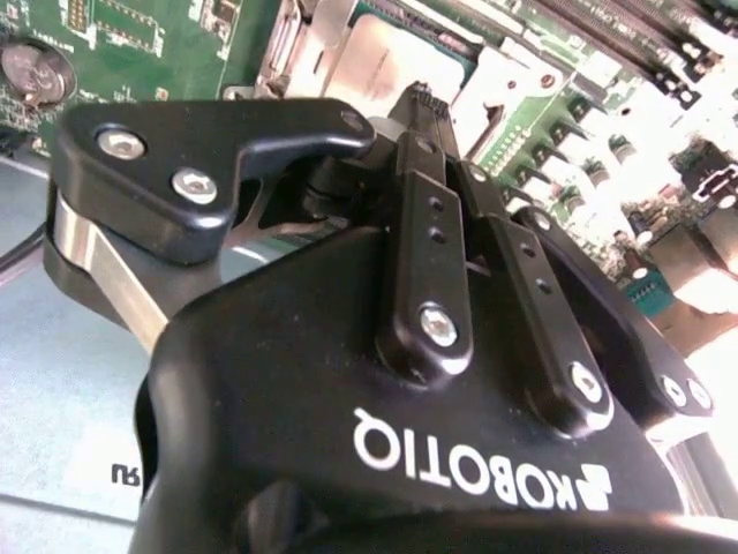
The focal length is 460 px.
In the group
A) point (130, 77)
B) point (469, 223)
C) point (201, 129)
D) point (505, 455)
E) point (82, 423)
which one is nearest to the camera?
point (505, 455)

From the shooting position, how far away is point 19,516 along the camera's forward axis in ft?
0.38

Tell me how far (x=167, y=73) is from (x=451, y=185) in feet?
0.38

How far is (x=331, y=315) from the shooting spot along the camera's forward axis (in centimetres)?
6.6

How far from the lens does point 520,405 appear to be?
67mm

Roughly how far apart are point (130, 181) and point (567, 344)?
0.234 ft

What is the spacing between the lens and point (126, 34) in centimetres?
15.3

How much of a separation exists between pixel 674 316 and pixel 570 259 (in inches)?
5.54

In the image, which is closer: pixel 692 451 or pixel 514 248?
pixel 514 248

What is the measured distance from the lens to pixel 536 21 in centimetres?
14.2

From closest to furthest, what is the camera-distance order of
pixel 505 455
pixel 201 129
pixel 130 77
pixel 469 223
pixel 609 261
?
pixel 505 455
pixel 201 129
pixel 469 223
pixel 130 77
pixel 609 261

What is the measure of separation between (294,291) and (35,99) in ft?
0.53

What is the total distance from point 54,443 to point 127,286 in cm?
9.3

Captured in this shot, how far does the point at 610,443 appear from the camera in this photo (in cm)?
7.0

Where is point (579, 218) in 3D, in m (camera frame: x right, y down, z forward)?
(0.089, -0.024, 0.192)

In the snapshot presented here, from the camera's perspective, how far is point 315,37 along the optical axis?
14.4 centimetres

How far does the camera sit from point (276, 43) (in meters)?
0.15

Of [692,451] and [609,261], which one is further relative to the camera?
[609,261]

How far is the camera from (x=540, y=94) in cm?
15.7

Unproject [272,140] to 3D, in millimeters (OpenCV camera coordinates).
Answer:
(-18, -26, 89)

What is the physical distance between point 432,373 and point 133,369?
128mm

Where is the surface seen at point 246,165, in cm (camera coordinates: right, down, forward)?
(-2.2, -2.0, 8.4)

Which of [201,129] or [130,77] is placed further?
[130,77]
